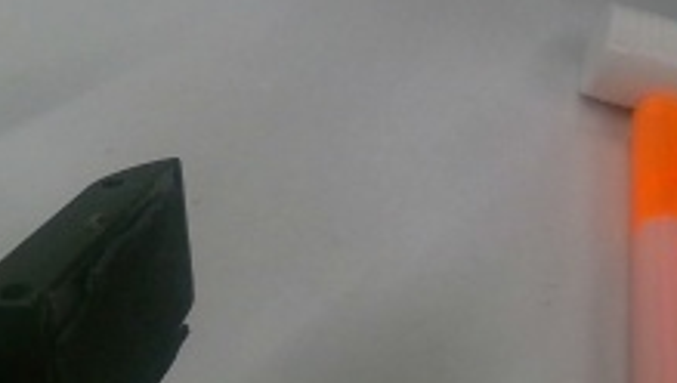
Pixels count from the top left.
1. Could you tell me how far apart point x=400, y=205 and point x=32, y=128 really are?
0.089 m.
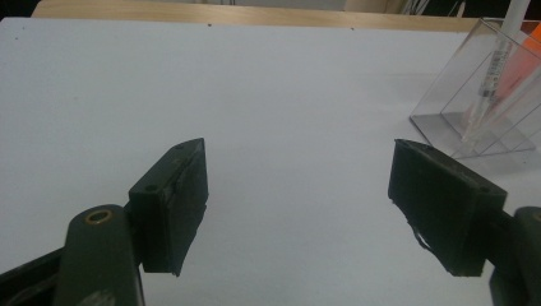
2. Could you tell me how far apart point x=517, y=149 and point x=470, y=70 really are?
0.109 m.
